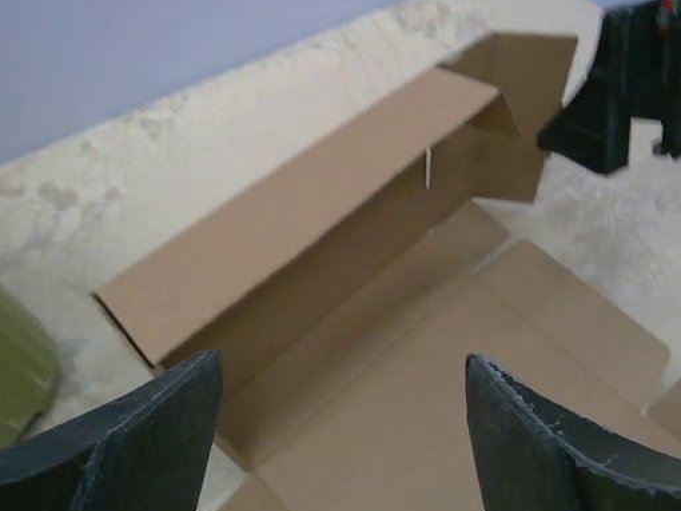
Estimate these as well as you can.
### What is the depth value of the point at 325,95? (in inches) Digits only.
24.0

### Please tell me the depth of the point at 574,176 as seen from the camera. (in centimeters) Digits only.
53.0

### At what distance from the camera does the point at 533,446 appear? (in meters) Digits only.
0.086

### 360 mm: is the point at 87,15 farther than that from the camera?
Yep

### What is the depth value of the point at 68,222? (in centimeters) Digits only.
52.1

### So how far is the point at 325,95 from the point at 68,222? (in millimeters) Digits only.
303

